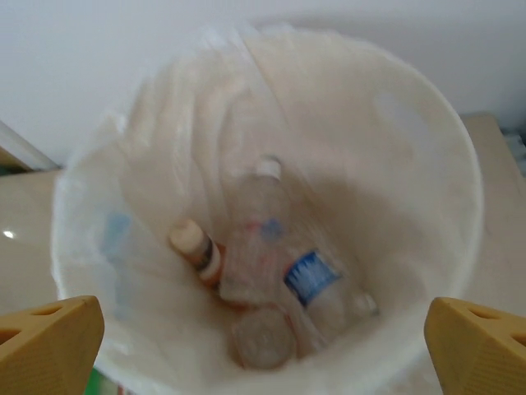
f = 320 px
1. How far must the end effector travel sideways and vertically to aim directly at the liner? Reply in plain English.
0.102 m right and 0.008 m up, then it's aligned.
2. Distance of the blue label from the lens? Reply in plain English.
The camera is 0.350 m from the blue label.
3. Looking at the gripper, is the pale cap off to its left or its right? Reply in plain English.
The pale cap? left.
4. How far should the end effector advance along its axis to be level with the pale cap? Reply in plain English.
I'd say 0.215 m.
5. how far left or right do the fingers have to go to be in line with the blue label
Reply in plain English.
Roughly 0.048 m right for the blue label.
